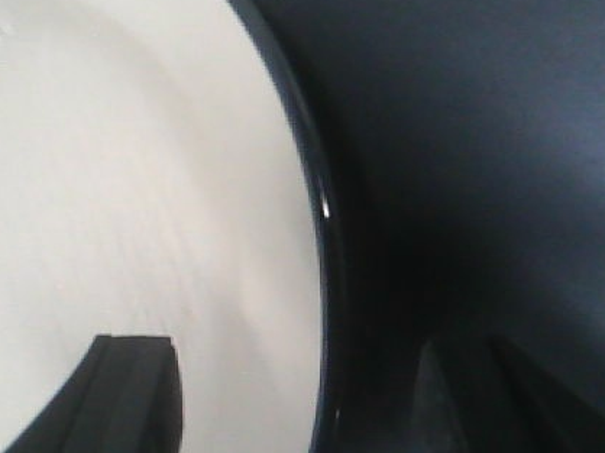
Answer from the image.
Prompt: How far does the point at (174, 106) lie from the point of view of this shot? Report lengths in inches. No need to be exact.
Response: 7 inches

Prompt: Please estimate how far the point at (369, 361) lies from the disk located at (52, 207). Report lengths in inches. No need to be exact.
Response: 4 inches

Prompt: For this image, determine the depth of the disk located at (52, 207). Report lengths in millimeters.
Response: 205 millimeters

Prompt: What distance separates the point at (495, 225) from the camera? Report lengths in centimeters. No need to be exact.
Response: 15 centimeters

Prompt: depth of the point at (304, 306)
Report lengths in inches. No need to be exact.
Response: 6 inches

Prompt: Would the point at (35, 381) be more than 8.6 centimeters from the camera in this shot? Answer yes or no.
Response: yes

